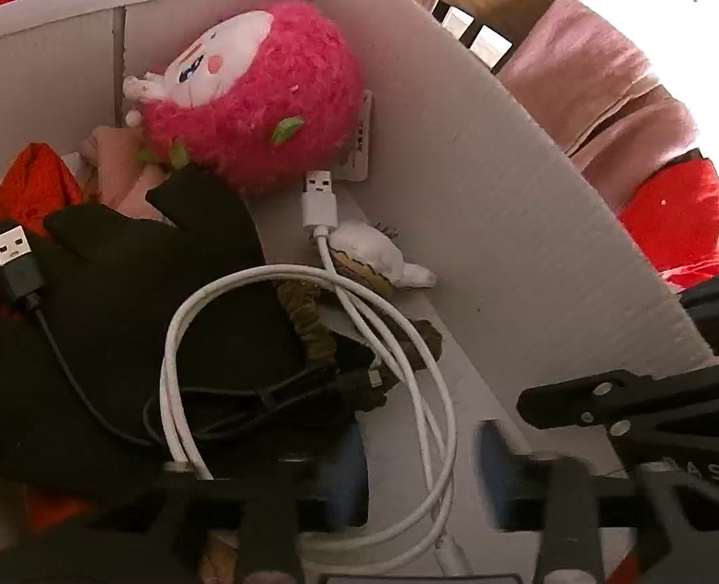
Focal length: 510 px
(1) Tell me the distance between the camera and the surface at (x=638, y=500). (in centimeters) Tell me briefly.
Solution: About 7.8 cm.
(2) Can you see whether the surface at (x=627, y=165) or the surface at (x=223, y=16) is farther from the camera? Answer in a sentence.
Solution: It's the surface at (x=627, y=165).
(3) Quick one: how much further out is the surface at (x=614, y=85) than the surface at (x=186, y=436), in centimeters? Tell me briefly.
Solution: By about 31.1 cm.
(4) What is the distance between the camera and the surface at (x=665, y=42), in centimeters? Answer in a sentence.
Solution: Its depth is about 126.4 cm.
